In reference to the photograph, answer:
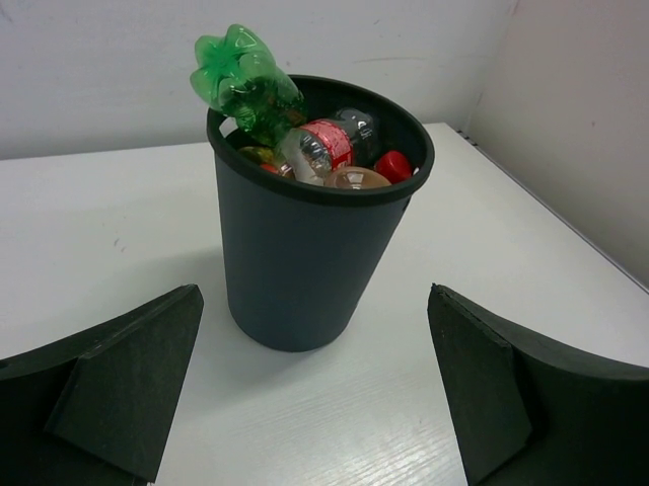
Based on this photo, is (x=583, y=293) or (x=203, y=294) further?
(x=583, y=293)

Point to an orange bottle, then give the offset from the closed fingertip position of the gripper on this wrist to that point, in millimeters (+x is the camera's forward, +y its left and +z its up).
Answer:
[355,178], offset (176, -29, 72)

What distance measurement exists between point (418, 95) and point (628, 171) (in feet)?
1.49

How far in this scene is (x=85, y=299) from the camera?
1.451ft

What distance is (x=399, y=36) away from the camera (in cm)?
79.2

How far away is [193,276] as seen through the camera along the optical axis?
0.49 meters

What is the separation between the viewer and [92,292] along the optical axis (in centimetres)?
45.0

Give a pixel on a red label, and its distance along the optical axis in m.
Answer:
[337, 144], 0.338 m

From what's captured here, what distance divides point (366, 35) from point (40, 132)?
23.17 inches

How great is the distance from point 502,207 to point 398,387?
0.43 metres

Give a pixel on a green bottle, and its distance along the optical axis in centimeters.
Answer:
(242, 83), 26.8 centimeters

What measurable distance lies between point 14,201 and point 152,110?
257mm

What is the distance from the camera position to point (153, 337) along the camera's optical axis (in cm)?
11.0

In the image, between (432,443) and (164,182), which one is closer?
(432,443)

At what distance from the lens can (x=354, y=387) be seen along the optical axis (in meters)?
0.43

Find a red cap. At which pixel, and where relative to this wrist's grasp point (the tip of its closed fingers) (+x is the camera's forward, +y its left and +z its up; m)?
[393, 166], offset (0.201, -0.064, 0.086)

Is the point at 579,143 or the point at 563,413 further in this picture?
the point at 579,143

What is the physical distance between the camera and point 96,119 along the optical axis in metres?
0.64

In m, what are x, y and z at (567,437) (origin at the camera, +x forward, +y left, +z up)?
(0.064, -0.039, -0.032)

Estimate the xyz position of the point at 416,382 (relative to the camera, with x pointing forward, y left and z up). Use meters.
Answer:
(0.449, -0.099, -0.157)

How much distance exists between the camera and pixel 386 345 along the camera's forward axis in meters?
0.47
